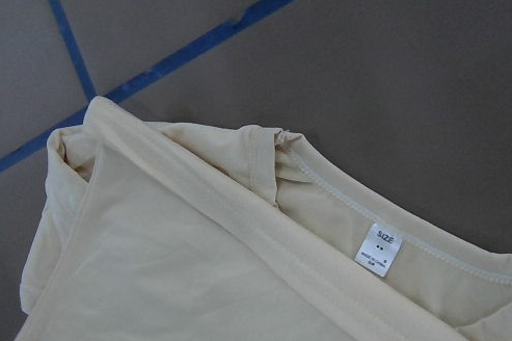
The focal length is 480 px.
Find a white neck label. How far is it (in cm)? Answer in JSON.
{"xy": [375, 255], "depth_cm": 28.5}
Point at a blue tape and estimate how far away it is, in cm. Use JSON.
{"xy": [57, 8], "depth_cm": 34.0}
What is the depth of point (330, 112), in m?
0.279
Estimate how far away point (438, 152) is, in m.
0.262
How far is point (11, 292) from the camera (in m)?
0.413
